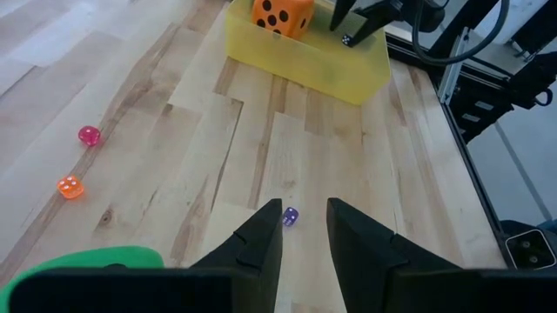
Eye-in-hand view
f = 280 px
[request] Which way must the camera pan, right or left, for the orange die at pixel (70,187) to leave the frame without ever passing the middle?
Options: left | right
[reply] right
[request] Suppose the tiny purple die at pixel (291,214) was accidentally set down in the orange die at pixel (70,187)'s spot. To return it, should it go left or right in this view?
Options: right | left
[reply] right
